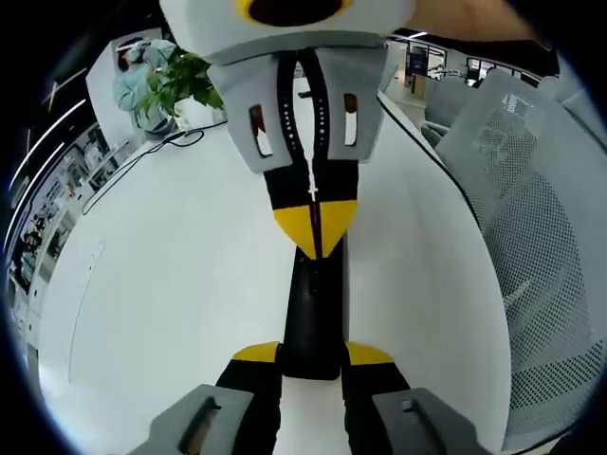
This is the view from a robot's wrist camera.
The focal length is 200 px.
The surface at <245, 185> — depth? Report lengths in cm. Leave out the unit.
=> 24.9
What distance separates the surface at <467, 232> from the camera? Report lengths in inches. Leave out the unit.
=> 6.8
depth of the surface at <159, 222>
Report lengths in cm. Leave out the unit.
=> 22.8
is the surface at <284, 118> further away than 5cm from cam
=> yes
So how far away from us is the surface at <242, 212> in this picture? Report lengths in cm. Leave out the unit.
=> 21.6
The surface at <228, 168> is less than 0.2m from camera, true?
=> no
